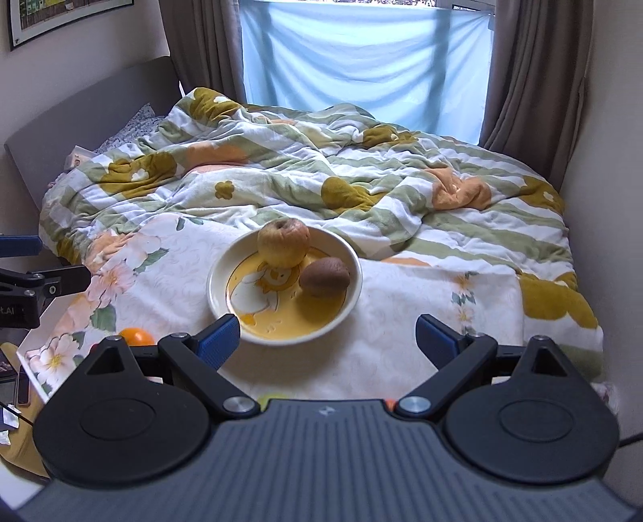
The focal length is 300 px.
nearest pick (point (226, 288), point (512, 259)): point (226, 288)
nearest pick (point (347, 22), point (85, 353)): point (85, 353)
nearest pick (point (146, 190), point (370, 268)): point (370, 268)
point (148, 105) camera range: 127.7 centimeters
